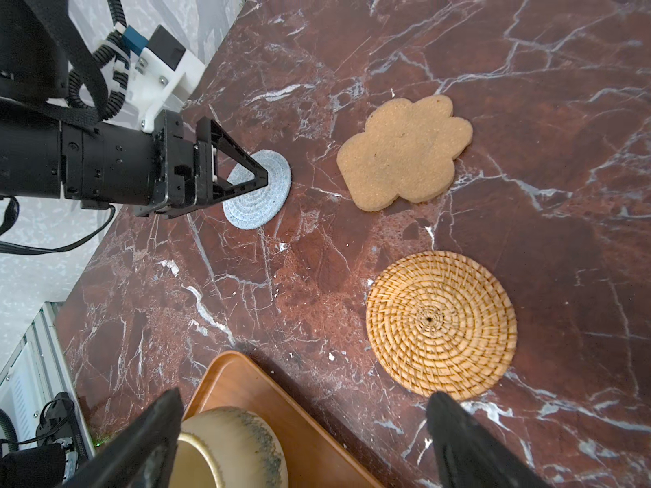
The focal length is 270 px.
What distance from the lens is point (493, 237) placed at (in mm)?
233

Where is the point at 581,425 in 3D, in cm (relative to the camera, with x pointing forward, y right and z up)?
(18.3, 15.5, -10.4)

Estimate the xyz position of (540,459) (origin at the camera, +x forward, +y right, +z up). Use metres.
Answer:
(0.185, 0.132, -0.126)

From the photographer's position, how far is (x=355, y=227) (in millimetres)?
283

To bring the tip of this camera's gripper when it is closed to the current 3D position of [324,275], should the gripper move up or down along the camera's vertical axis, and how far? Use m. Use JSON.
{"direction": "up", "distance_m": 0.021}

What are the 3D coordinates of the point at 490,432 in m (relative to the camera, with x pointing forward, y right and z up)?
(0.197, 0.110, -0.119)

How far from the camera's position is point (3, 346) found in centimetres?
47.7

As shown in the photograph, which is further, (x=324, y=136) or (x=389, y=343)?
(x=324, y=136)

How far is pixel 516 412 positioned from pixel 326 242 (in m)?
0.190

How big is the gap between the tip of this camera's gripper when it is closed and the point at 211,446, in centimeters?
13.1

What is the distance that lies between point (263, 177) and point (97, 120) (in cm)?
13.4

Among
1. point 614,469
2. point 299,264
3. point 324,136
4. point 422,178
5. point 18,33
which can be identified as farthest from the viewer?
point 324,136

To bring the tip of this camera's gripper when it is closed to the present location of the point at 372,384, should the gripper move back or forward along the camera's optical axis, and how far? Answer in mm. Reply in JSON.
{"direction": "forward", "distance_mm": 141}

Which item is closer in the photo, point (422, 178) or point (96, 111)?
point (96, 111)

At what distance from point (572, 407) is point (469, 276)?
9.2cm

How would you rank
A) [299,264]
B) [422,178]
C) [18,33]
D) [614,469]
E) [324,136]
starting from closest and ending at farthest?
[18,33] < [614,469] < [422,178] < [299,264] < [324,136]

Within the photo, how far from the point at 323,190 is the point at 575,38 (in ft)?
0.808

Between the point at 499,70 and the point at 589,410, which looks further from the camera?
the point at 499,70

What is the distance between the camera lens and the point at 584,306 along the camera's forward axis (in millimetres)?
200

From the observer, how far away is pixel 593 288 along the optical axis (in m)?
0.201

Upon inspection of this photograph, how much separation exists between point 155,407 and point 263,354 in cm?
21.3

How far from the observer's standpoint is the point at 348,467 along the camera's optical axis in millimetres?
218

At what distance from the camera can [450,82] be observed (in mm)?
293

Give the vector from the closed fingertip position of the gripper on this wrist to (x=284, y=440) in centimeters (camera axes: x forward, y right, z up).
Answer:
(14.9, -2.7, -11.3)

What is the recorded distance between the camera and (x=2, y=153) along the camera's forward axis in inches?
5.67

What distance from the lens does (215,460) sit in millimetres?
171

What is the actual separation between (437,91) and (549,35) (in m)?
0.093
